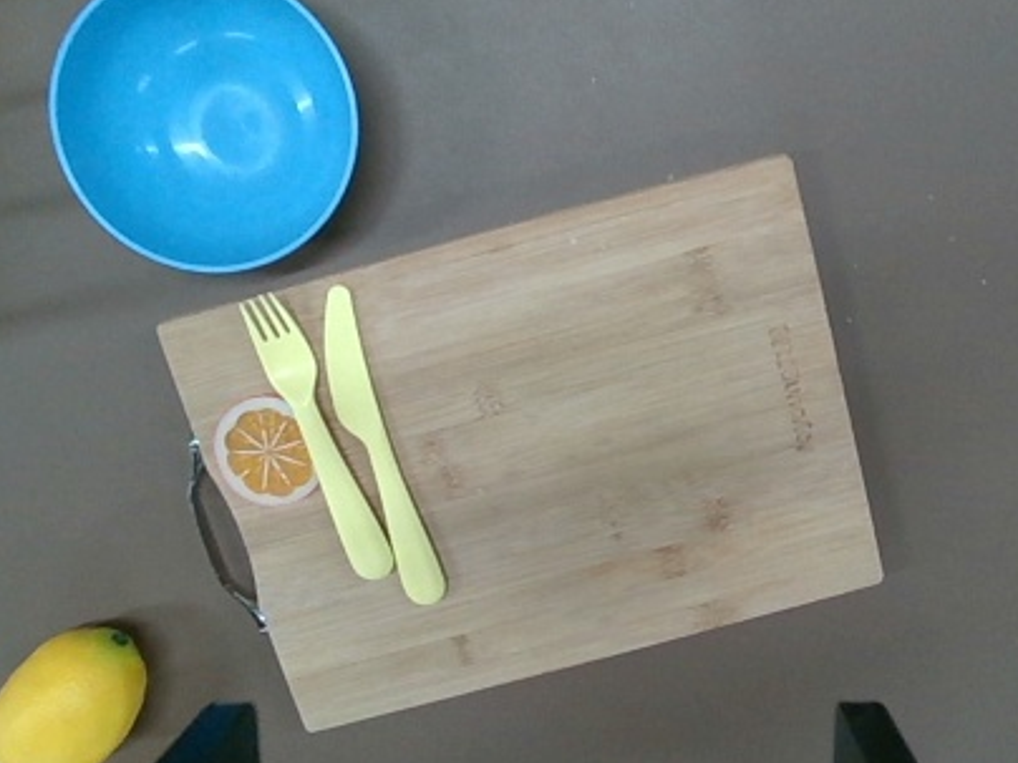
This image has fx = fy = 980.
Looking at the gripper camera image, is the orange at [263, 457] wider than 10 centimeters? (yes/no)

no

Move the orange at [263, 457], not the camera: which way, horizontally, gets it centred in the image?

right

Which side of the cutting board at [611, 389] is the orange at [263, 457] on in the image, left or right?

left

